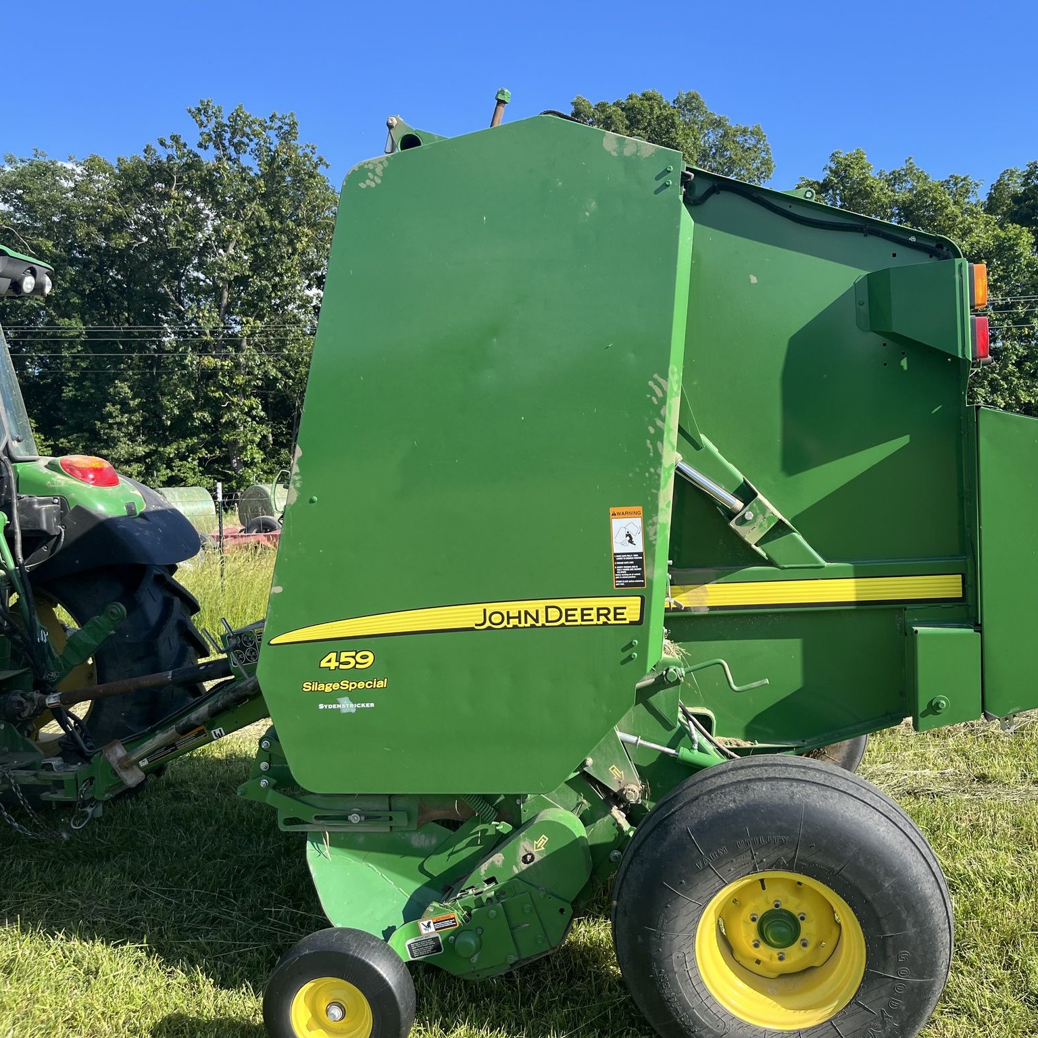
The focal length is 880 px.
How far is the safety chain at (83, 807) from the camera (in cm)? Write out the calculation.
Endpoints: (92, 778), (73, 830)
True size ≈ 20.6 cm
Size in pixels = √((92 - 73)² + (830 - 778)²) = 55 px
Distance = focal length × true size / size in pixels = 880 × 20.6 / 55 = 329.6 cm
